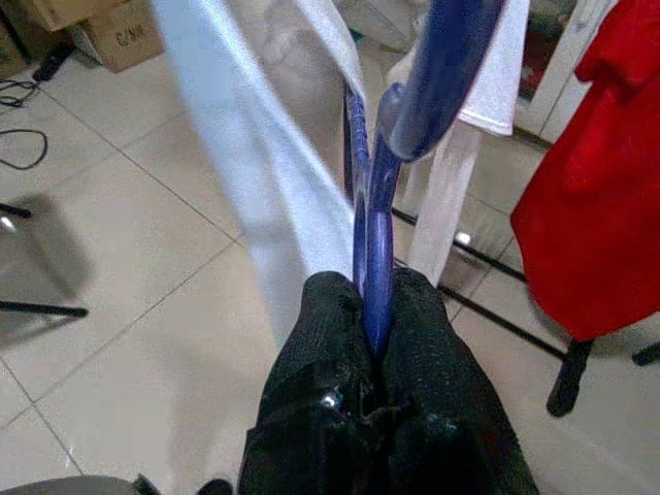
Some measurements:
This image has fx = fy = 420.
The camera depth at the spot at pixel x=401, y=150 is 6.1 cm.
Out of the spot at pixel x=543, y=330 and the spot at pixel x=350, y=323, the one further from the camera is the spot at pixel x=543, y=330.
The spot at pixel x=337, y=376 appears at a camera distance of 6.1 cm.
Measured from the camera, the spot at pixel x=88, y=394 is 87.3 cm away.
The distance separating the spot at pixel x=88, y=394 and the spot at pixel x=475, y=241 is roughly 96.0 cm.
